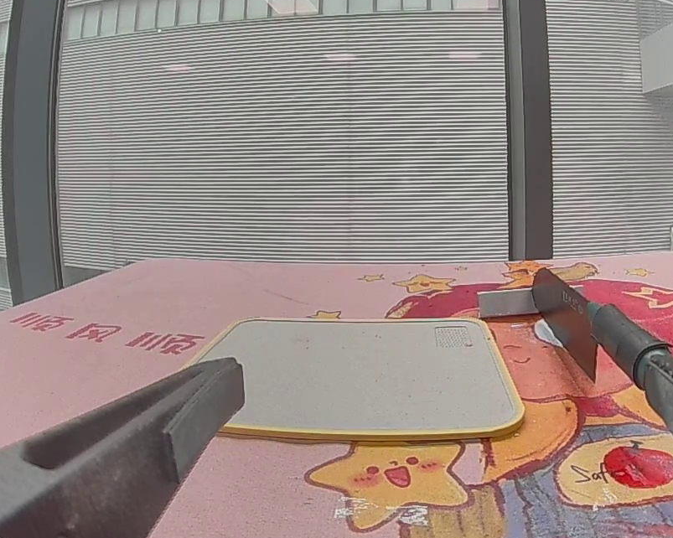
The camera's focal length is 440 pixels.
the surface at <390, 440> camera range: 27.0 centimetres
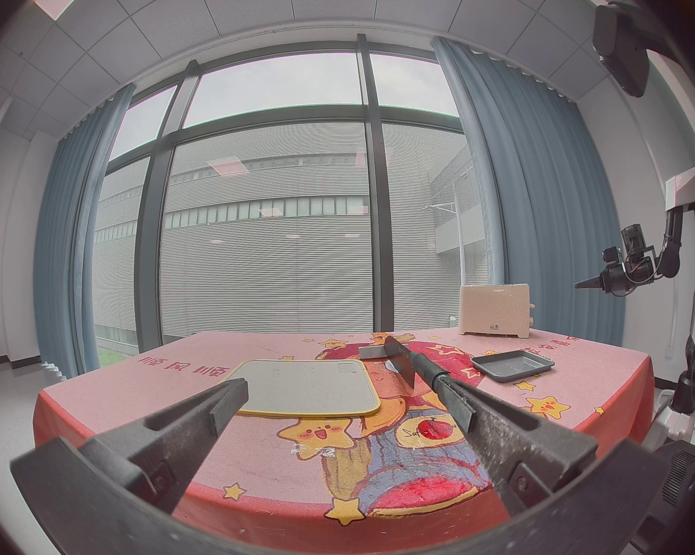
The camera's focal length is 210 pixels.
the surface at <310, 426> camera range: 21.0 centimetres
